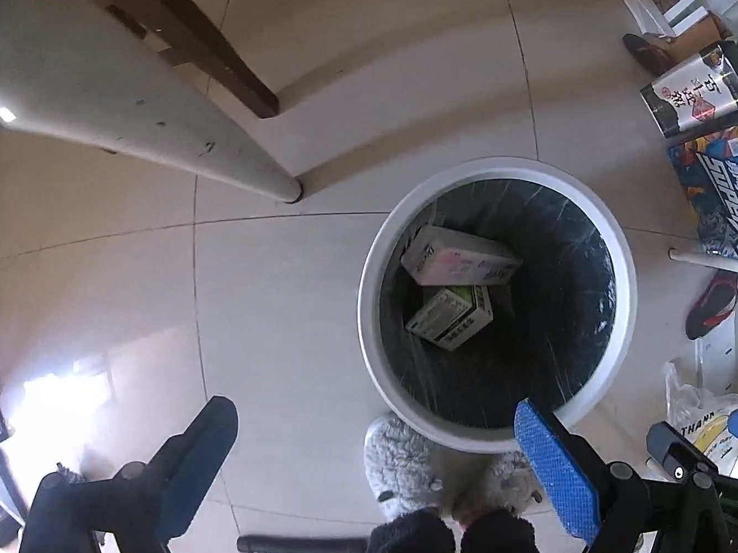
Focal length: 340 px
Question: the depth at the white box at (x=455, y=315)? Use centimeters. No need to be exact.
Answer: About 38 centimeters.

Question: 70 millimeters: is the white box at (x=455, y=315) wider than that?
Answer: yes

